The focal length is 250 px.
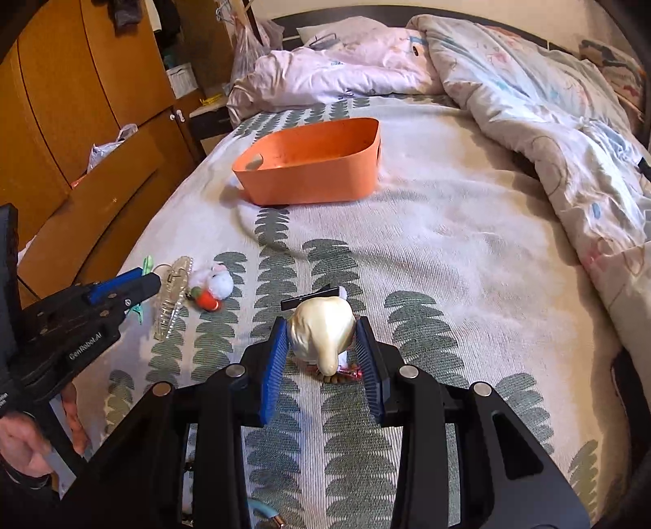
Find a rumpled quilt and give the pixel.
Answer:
(549,121)

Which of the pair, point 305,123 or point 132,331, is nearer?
point 132,331

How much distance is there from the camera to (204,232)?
0.328 meters

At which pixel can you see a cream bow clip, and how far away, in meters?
(321, 330), 0.109 meters

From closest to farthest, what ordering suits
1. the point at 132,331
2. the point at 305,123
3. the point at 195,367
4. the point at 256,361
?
the point at 256,361 → the point at 195,367 → the point at 132,331 → the point at 305,123

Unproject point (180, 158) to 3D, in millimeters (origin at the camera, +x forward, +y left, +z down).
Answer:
(1257, 852, -621)

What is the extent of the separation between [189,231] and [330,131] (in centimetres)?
26.5

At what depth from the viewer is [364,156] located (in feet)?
0.835

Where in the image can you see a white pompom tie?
(214, 282)

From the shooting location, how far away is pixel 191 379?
7.71 inches

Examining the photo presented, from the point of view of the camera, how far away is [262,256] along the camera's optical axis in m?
0.286

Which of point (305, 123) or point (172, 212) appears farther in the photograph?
point (305, 123)

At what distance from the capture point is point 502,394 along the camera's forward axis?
0.127 meters

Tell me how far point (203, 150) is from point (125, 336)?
4.920ft

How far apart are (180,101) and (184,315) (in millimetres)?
1564

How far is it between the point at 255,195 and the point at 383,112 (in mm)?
395

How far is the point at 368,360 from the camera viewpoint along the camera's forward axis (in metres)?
0.087

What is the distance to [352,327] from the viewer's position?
116 mm

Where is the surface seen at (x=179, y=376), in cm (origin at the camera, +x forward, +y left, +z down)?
(19.9, 13.9, 11.2)

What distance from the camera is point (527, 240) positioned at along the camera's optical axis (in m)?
0.211
